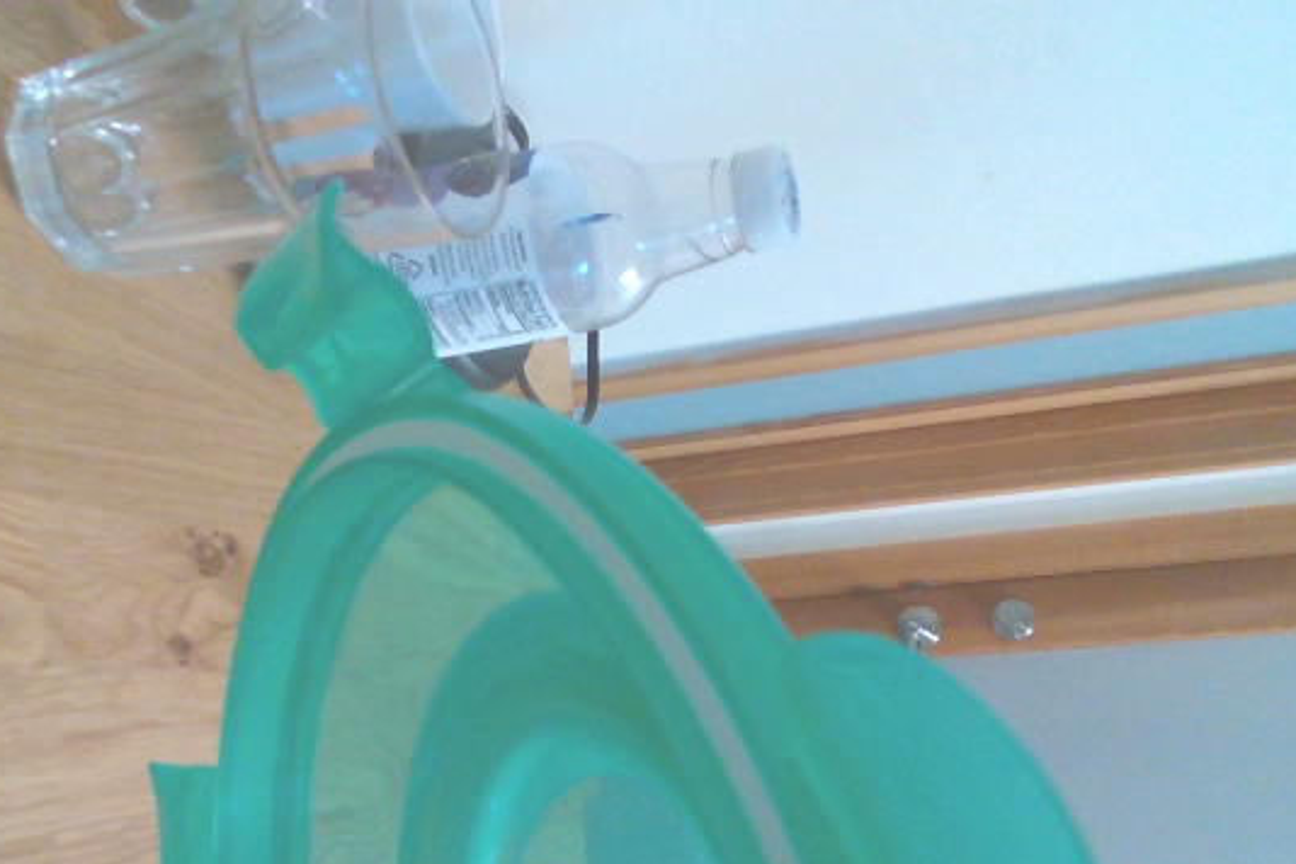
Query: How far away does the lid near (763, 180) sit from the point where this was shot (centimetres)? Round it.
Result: 50 centimetres
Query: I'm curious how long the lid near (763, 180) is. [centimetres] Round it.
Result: 3 centimetres
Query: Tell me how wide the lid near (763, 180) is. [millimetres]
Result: 22 millimetres
